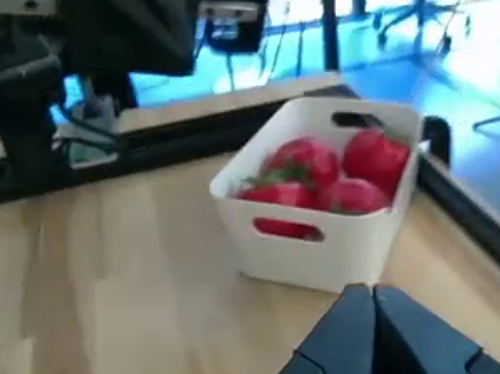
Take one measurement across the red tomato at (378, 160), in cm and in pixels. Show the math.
Actual size ~ 5.8 cm
Edge pixels: (347, 144), (402, 173)
Size in the image = sqrt((402 - 347)**2 + (173 - 144)**2) = 62 px
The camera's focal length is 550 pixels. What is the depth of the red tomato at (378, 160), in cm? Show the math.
Distance = focal length * actual size / size in the image = 550 * 5.8 / 62 = 51.5 cm
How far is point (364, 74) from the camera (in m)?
3.088
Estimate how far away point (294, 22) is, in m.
3.238
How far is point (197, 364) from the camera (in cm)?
38.1
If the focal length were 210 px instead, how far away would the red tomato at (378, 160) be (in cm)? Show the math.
Distance = focal length * actual size / size in the image = 210 * 5.8 / 62 = 19.6 cm
